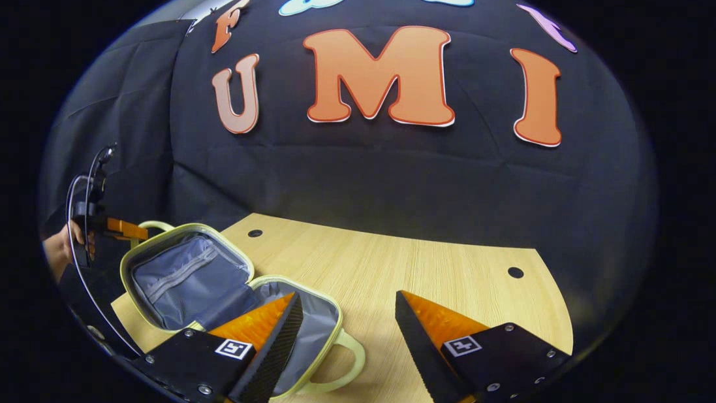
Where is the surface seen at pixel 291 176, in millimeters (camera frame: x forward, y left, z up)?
(620, 205, 90)

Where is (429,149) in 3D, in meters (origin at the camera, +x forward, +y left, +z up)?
(0.471, -0.172, 0.142)

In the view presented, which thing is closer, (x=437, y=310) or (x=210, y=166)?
(x=437, y=310)

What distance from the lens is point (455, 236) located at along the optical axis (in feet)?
1.873

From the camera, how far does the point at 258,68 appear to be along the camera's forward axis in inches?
18.25

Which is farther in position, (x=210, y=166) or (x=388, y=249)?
(x=210, y=166)

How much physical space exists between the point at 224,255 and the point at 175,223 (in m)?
0.580

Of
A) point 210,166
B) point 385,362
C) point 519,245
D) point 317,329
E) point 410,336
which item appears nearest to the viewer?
point 410,336

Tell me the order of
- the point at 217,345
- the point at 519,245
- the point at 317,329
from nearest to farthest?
the point at 217,345 → the point at 317,329 → the point at 519,245

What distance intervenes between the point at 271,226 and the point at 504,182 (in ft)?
2.423

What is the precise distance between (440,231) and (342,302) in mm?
356

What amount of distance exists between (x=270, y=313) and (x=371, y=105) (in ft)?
1.613

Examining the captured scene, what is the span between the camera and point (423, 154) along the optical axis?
481 mm

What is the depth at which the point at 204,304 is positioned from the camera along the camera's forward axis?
0.934 ft

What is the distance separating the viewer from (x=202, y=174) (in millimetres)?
689

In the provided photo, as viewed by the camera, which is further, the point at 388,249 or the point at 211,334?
the point at 388,249

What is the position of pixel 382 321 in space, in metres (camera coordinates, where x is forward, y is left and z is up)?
(0.347, -0.051, -0.264)

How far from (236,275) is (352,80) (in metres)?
0.582

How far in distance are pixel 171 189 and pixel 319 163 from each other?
2.369 ft

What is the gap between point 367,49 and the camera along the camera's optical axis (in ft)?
1.240

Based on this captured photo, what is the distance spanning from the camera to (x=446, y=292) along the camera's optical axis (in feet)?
1.348

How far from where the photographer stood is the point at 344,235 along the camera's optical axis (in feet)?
2.096

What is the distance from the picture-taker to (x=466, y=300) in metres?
0.378
